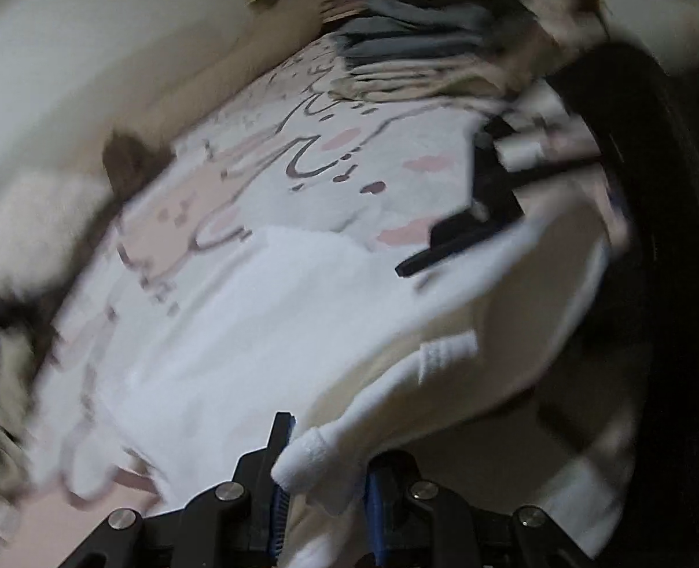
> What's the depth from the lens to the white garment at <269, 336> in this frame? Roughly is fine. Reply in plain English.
The depth is 20cm.
